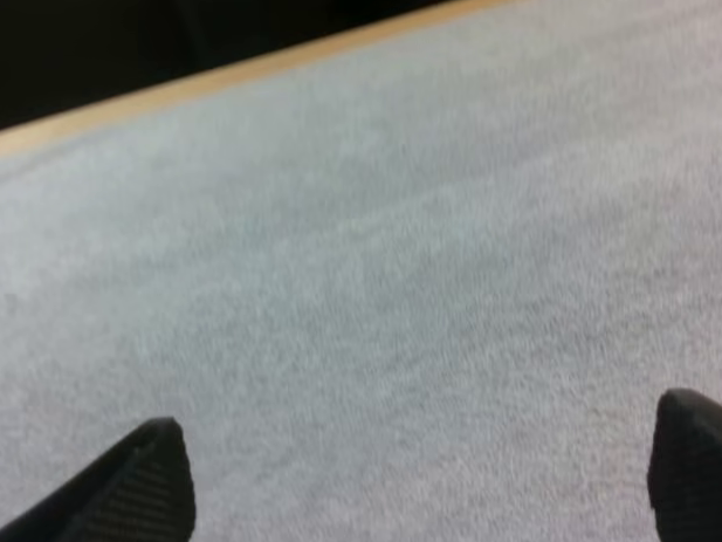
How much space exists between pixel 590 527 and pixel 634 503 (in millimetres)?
22

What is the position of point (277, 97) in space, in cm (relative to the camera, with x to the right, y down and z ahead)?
(-6.4, -13.5, 56.1)

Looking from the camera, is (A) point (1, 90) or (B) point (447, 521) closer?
(B) point (447, 521)

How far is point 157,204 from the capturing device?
49.4cm

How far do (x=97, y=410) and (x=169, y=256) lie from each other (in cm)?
11.2

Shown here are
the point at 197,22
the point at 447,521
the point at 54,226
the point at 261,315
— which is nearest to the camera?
the point at 447,521

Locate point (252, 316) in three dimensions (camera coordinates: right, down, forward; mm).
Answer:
(-62, 26, 406)

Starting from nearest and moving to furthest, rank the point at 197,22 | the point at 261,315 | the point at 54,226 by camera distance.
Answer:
the point at 261,315
the point at 54,226
the point at 197,22

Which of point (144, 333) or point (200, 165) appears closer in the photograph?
point (144, 333)

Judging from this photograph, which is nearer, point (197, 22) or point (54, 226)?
point (54, 226)

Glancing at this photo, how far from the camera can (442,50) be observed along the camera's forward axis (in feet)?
1.86

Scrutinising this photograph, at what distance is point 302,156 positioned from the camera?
502mm

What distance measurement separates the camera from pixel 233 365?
383mm

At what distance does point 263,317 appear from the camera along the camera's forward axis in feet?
1.32

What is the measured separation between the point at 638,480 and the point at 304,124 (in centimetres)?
34.0

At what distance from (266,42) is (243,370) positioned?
34.4 cm

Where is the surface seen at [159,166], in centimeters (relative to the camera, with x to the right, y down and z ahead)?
(-14.5, -7.5, 52.4)

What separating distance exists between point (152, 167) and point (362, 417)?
10.86 inches

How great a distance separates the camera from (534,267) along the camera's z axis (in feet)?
1.29

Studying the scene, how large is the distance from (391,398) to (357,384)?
0.79 inches

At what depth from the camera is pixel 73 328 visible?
42.7 cm

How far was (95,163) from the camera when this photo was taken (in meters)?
0.54

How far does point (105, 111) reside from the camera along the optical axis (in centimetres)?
58.9
